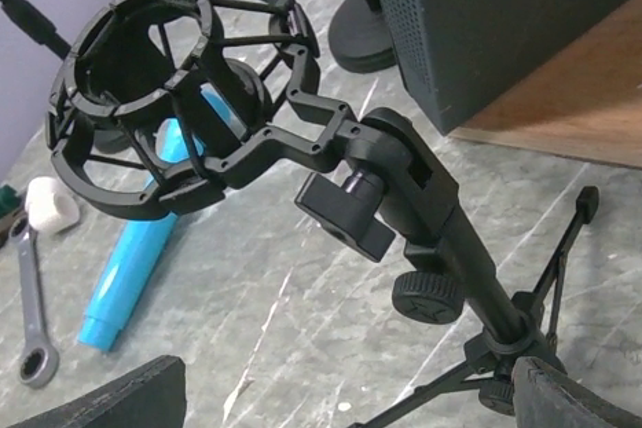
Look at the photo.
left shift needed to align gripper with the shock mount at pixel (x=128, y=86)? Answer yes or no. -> Yes.
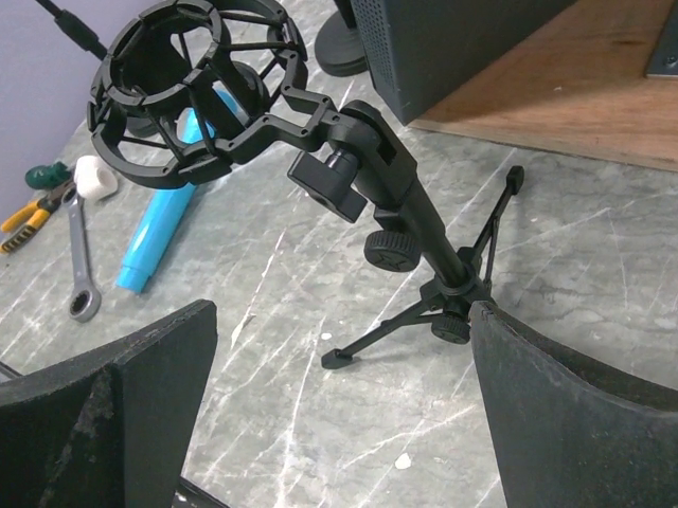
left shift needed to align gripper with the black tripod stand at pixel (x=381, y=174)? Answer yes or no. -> No.
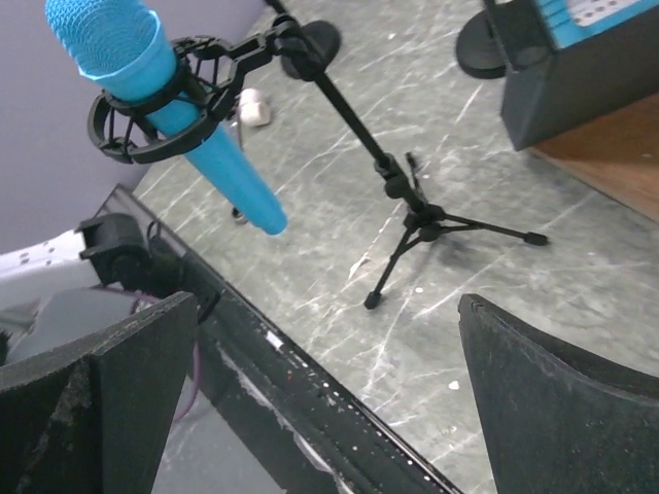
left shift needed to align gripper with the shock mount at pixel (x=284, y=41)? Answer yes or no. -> Yes.
